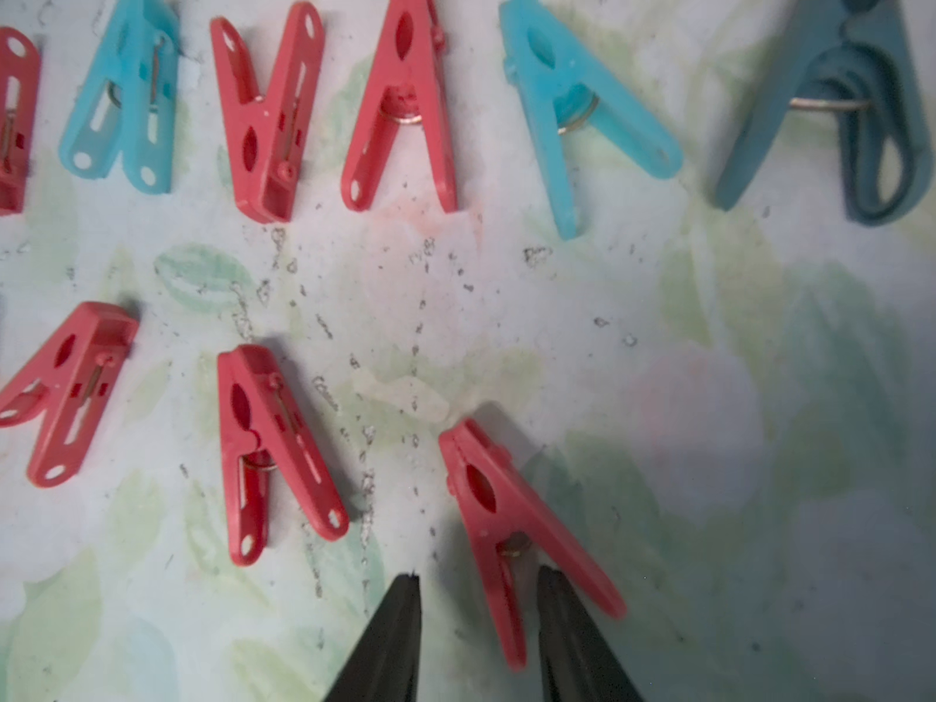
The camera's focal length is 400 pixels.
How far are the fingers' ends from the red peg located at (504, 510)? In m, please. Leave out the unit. 0.020
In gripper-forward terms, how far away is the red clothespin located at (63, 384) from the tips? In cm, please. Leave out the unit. 4.0
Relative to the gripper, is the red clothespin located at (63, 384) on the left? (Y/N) Y
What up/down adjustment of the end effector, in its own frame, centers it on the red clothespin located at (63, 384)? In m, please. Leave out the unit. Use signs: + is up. 0.030
